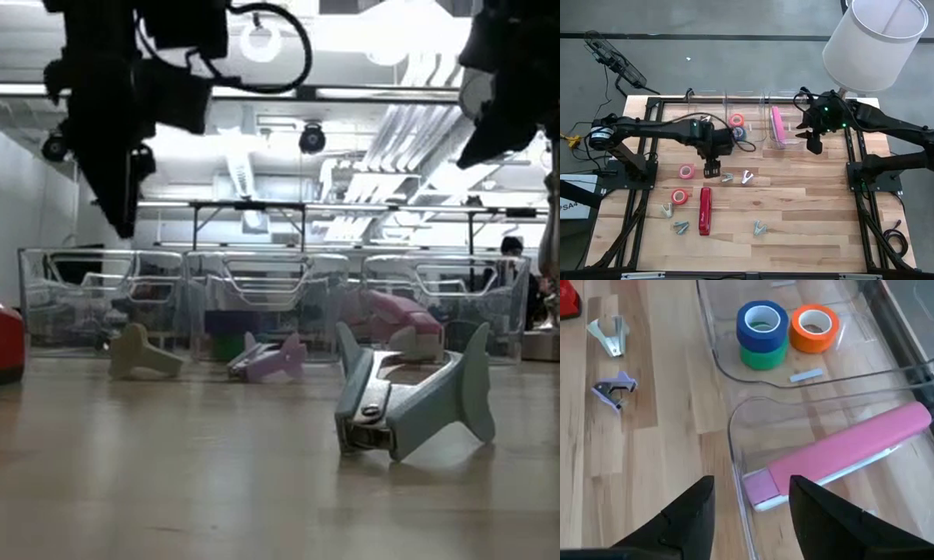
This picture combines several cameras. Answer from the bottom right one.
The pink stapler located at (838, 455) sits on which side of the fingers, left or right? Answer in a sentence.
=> Relative to the end effector, the pink stapler located at (838, 455) falls on the right.
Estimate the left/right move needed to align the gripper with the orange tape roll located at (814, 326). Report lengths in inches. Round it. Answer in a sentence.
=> Laterally, the orange tape roll located at (814, 326) lies away from the gripper tips by 4 in right.
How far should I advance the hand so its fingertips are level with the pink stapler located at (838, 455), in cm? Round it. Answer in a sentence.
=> For the fingertips to be even with the pink stapler located at (838, 455), the arm must advance 13 cm.
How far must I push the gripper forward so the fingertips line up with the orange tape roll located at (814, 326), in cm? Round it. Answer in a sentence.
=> Along where the gripper points, the separation between its tips and the orange tape roll located at (814, 326) is 32 cm.
